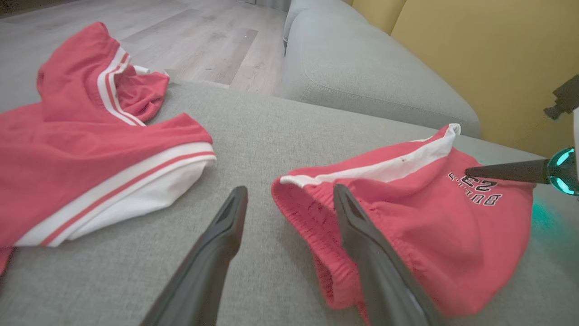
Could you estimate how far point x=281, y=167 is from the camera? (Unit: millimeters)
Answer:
229 millimeters.
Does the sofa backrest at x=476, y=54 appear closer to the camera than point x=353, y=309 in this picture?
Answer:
Nope.
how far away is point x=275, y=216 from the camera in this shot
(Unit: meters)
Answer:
0.186 meters.
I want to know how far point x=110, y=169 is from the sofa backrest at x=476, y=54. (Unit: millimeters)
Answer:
1038 millimeters.
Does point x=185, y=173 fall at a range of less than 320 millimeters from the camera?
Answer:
Yep.
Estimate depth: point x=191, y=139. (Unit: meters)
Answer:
0.184 meters.
